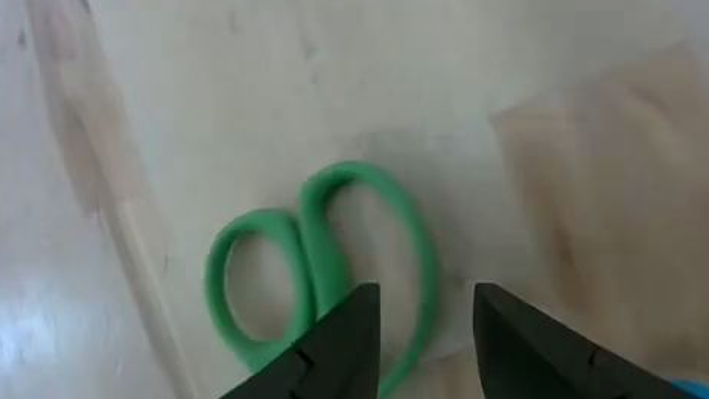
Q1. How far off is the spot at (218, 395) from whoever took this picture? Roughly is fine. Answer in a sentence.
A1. In camera coordinates, the spot at (218, 395) has a depth of 130 millimeters.

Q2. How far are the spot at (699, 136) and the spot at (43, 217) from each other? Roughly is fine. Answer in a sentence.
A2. A straight line from the spot at (699, 136) to the spot at (43, 217) would be 168 millimeters long.

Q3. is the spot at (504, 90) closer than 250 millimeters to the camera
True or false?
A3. true

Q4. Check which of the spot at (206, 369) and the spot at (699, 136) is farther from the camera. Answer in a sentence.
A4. From the camera's viewpoint, the farther of the spot at (206, 369) and the spot at (699, 136) is the spot at (206, 369).

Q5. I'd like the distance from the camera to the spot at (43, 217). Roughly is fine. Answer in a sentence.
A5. The depth of the spot at (43, 217) is 144 millimeters.

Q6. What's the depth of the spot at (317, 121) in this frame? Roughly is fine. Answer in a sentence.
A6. Along the camera's viewing axis, the spot at (317, 121) is 122 millimeters out.

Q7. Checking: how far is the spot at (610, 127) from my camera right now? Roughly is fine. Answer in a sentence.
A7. Judging by eye, the spot at (610, 127) is 104 millimeters from the camera.

